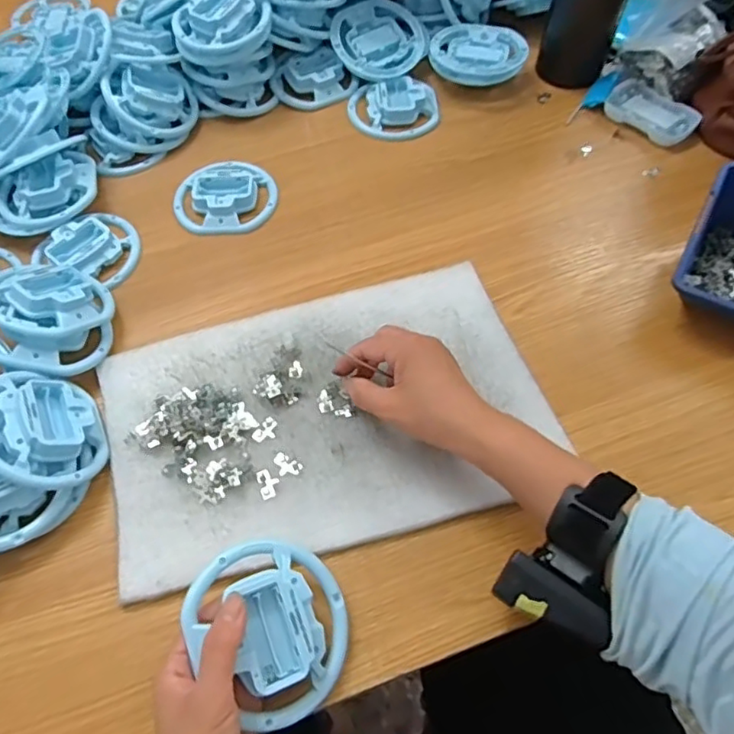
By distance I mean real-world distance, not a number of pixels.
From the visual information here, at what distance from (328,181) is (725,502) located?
43.8 centimetres

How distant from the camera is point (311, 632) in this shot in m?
0.38

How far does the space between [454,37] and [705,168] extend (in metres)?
0.30

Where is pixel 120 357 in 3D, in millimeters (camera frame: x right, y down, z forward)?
(-210, -9, 498)

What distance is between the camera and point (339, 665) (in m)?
0.39

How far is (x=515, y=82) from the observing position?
692 millimetres

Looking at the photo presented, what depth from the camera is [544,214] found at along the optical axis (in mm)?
598

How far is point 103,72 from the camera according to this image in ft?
1.95

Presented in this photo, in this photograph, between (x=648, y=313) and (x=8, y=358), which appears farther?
(x=648, y=313)

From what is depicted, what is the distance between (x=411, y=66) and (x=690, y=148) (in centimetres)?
30.2

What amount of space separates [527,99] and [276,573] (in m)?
0.57

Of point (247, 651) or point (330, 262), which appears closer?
point (247, 651)

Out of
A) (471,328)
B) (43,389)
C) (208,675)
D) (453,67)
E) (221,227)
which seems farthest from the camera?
(453,67)

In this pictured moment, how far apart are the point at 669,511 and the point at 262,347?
1.020ft

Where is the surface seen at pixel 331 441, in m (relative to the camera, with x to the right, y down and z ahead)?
(-0.029, 0.056, 0.467)

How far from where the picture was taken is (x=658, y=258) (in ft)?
1.85

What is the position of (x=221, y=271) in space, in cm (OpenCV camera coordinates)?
(-13.9, -9.1, 55.8)

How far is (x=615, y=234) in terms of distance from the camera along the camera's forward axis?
1.910 ft

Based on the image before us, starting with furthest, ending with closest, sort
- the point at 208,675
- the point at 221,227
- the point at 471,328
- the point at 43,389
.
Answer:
the point at 221,227 > the point at 471,328 > the point at 43,389 > the point at 208,675

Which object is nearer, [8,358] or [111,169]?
[8,358]

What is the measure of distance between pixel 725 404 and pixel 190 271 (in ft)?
1.51

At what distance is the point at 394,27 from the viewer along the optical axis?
26.97 inches

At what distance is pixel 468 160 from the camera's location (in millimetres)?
632
